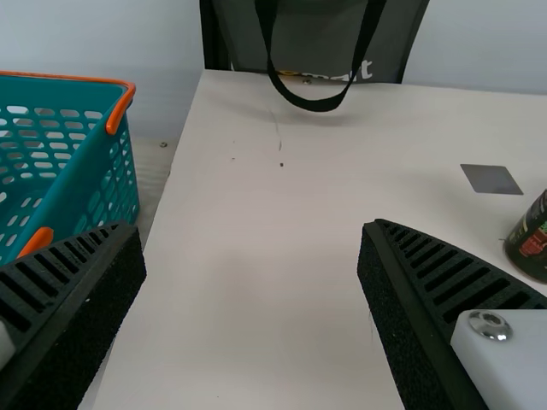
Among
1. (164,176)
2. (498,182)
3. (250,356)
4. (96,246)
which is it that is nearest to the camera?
(96,246)

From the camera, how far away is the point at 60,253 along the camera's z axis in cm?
9.5

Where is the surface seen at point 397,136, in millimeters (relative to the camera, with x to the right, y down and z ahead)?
(171, -88, 459)

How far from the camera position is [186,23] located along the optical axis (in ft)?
2.194

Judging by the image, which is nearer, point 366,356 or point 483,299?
point 483,299

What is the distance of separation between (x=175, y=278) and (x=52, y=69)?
70.6cm

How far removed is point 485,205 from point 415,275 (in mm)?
359

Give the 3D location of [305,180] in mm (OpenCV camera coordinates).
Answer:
(37, -22, 387)

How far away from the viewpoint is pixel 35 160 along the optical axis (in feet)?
1.635

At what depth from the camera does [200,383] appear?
0.779ft

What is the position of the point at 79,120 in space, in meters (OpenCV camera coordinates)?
(-0.268, -0.110, 0.456)

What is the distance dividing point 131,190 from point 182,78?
39.0 centimetres

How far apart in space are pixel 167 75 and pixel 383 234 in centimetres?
75.6

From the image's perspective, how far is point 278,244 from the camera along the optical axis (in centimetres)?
32.4

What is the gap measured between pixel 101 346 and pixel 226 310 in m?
0.194

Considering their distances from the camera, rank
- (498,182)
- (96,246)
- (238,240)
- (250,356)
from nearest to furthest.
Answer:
1. (96,246)
2. (250,356)
3. (238,240)
4. (498,182)

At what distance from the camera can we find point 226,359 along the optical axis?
25.0 centimetres

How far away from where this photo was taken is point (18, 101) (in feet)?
1.434

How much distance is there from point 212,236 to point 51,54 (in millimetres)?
672

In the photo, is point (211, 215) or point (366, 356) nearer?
point (366, 356)

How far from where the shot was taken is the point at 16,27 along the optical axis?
26.65 inches

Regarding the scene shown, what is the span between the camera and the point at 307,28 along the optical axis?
0.385 m
